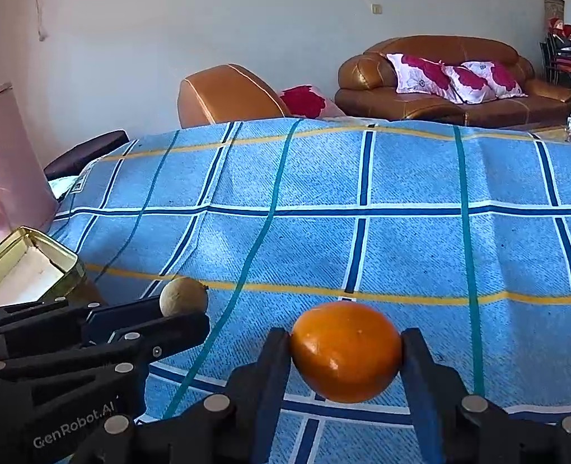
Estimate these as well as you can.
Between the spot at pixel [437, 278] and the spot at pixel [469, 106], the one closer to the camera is the spot at pixel [437, 278].
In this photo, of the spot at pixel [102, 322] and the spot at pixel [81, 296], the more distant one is the spot at pixel [81, 296].
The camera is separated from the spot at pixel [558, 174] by 0.211 m.
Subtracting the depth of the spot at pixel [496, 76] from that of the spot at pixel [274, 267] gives -1.900 m.
